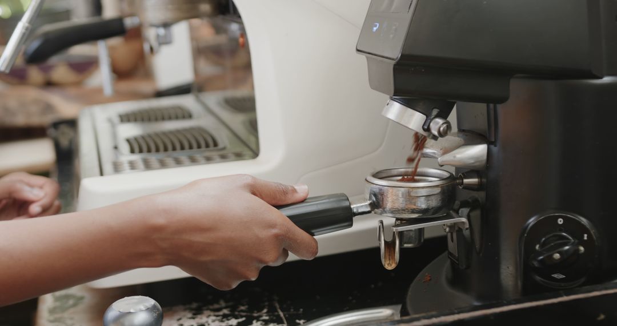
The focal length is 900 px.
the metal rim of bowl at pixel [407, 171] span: 6.5 centimetres
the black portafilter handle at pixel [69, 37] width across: 2.9 centimetres
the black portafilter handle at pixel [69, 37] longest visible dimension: 12.5 centimetres
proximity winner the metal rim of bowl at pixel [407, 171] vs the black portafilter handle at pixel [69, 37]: the metal rim of bowl
